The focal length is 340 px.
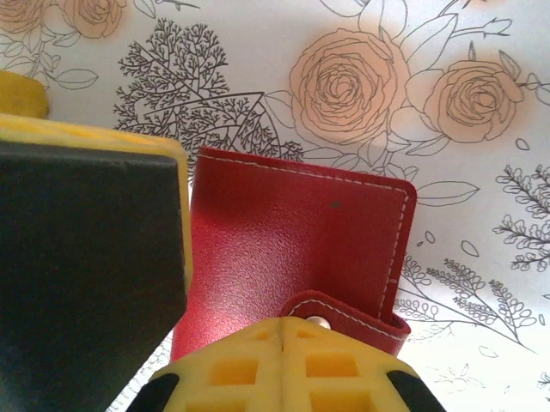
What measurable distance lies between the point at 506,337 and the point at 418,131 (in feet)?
0.250

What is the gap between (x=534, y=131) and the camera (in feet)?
0.341

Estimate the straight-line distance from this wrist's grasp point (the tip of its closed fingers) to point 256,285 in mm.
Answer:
23

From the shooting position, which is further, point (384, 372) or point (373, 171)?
point (373, 171)

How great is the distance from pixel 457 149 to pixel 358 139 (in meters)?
0.032

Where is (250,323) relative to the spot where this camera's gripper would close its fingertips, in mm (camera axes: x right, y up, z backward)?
(-10, -5, -21)

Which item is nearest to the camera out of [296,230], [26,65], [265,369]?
[265,369]

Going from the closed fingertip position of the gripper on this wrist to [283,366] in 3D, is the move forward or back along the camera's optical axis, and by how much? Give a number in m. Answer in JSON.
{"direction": "back", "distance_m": 0.028}

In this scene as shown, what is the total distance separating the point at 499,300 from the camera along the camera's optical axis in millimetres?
112

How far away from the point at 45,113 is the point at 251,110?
93 millimetres

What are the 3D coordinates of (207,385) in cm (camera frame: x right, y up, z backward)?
(-1.3, -3.3, -6.1)

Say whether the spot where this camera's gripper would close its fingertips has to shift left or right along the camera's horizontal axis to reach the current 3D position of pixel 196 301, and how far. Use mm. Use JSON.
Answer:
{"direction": "left", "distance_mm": 30}

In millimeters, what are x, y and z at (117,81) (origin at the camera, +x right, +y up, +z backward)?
(-65, 50, -136)

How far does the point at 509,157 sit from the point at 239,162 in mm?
87

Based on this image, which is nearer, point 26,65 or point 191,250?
point 191,250

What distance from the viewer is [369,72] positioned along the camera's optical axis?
11.3 cm

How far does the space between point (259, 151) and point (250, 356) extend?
76 mm

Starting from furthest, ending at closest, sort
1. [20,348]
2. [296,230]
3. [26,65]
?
[26,65] → [296,230] → [20,348]

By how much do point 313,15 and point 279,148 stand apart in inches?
1.84

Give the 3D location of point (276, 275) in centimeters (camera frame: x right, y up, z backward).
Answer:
(0.0, -2.3, -11.0)

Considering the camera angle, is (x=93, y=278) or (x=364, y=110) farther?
(x=364, y=110)

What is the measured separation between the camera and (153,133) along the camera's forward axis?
0.135 m

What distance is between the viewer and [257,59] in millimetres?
121

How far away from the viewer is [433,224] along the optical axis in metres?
0.114

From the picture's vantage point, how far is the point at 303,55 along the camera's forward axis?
11.7cm

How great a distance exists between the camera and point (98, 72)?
137mm

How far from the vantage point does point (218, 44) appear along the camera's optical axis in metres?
0.124
